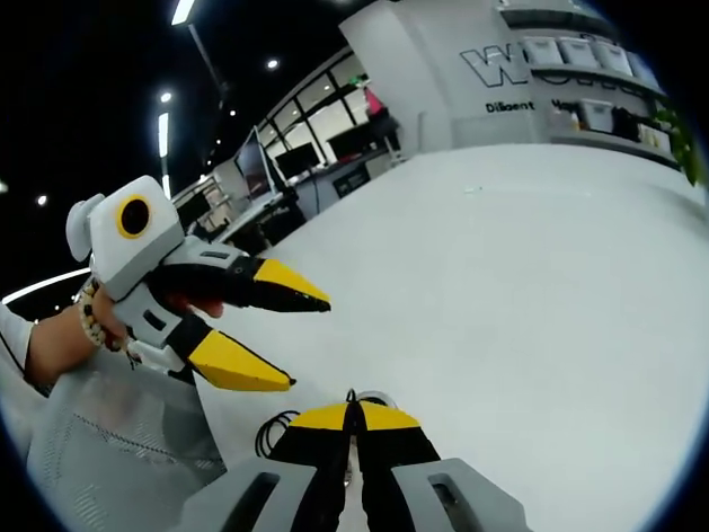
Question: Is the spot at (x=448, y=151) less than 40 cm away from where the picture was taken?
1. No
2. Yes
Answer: 1.

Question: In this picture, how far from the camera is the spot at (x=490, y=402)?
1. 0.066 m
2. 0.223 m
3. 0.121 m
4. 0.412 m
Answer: 3.

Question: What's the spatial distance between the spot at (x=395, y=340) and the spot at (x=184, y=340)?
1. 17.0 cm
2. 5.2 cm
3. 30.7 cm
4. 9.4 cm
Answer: 1.

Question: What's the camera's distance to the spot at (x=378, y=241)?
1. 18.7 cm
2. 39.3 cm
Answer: 2.

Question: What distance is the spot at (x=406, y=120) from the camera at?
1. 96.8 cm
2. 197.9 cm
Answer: 2.

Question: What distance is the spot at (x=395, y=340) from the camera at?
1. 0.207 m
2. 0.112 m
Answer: 1.

